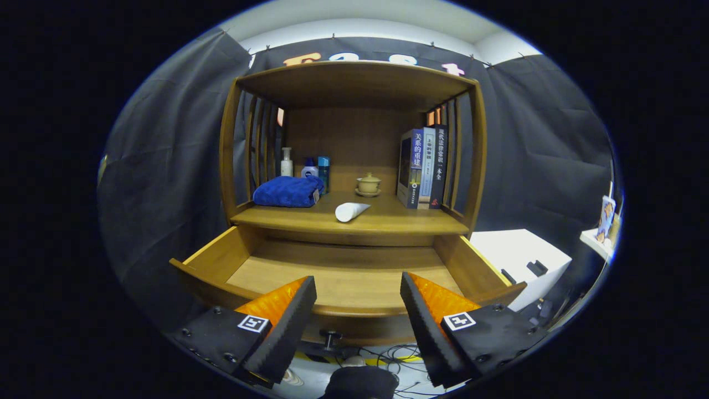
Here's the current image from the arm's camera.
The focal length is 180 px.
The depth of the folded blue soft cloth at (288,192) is 17.7 in.
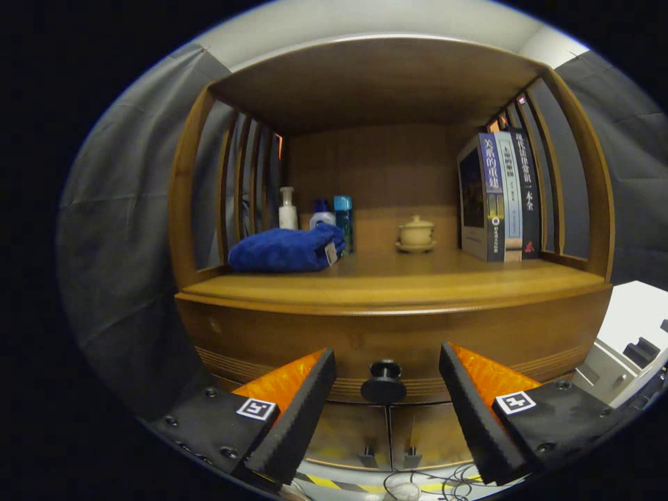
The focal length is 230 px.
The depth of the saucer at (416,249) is 17.2 in.
